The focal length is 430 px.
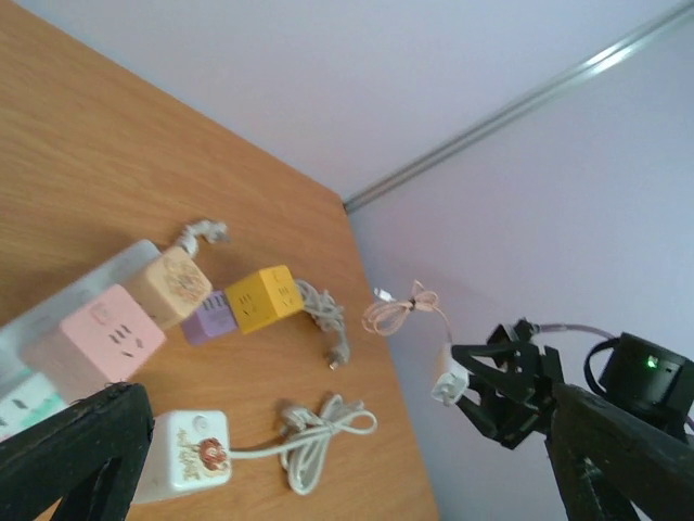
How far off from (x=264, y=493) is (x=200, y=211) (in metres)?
0.358

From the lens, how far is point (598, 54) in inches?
31.53

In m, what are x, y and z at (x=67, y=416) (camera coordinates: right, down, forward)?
(-0.048, 0.027, 0.073)

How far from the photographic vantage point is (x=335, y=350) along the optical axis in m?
0.669

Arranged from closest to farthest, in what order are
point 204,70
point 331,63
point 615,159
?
point 204,70 → point 331,63 → point 615,159

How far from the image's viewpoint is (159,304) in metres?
0.360

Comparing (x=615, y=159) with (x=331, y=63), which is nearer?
(x=331, y=63)

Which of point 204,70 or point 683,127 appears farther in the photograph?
point 683,127

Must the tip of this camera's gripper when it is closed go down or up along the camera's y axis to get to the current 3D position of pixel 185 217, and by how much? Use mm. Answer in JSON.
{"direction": "up", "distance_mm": 85}

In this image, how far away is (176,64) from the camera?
59.7 cm

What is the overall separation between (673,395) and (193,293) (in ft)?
1.444

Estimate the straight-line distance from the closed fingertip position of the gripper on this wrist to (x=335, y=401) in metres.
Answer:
0.548

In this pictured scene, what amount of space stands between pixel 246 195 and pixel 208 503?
441mm

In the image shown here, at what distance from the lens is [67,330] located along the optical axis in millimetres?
278

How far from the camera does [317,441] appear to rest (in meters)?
0.545

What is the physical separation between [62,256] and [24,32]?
27.3cm

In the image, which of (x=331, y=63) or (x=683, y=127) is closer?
(x=331, y=63)

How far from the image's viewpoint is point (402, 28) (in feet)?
2.088

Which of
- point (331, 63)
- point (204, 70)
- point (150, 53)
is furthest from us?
point (331, 63)

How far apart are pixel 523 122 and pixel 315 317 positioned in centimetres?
60.0

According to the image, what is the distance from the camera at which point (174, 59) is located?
58.8cm

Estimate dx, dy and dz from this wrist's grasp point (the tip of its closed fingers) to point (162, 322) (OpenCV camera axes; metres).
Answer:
(-0.160, 0.024, 0.275)

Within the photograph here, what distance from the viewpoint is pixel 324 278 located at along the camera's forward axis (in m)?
0.786

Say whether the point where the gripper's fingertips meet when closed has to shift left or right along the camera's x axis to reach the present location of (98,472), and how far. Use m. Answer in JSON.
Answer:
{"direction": "left", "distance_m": 0.048}

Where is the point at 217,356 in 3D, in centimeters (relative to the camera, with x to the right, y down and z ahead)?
(-14.6, 11.5, 49.1)

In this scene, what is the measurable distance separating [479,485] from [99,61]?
0.916 m

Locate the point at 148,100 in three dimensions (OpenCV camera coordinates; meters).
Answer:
(-0.271, -0.218, 0.585)
